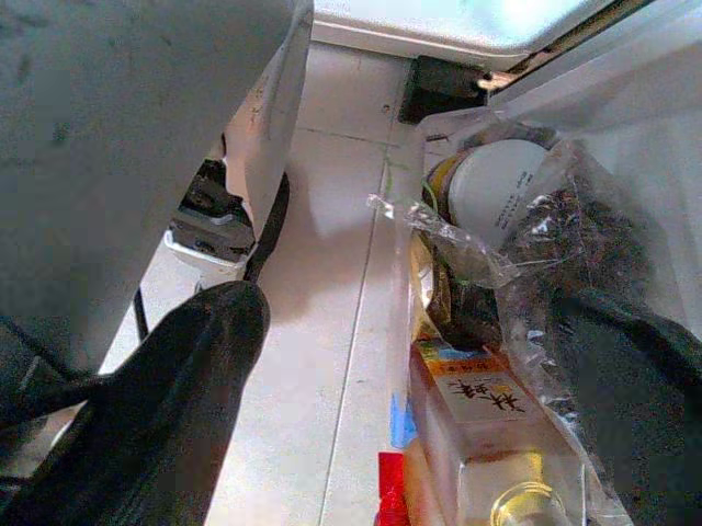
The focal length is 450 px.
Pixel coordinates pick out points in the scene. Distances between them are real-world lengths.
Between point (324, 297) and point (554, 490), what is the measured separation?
1.302 ft

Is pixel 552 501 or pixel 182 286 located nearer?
pixel 552 501

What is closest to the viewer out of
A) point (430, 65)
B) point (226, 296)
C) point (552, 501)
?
point (226, 296)

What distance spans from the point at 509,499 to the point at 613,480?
0.534 ft

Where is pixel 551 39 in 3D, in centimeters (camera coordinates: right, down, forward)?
(17.5, -19.1, 38.9)

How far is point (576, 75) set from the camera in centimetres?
26.7

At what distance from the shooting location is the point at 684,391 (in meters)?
0.066

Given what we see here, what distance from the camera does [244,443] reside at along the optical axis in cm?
60.2

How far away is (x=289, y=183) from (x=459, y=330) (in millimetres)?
322

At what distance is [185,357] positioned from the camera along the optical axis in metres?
0.067

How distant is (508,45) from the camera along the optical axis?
1.442 feet

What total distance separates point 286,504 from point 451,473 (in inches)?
18.16

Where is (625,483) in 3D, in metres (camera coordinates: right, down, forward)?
(0.047, 0.039, 0.077)

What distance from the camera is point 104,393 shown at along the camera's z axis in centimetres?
6.2

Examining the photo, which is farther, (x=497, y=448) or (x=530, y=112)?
(x=530, y=112)

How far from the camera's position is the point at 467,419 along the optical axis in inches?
9.99

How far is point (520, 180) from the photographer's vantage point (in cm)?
28.6
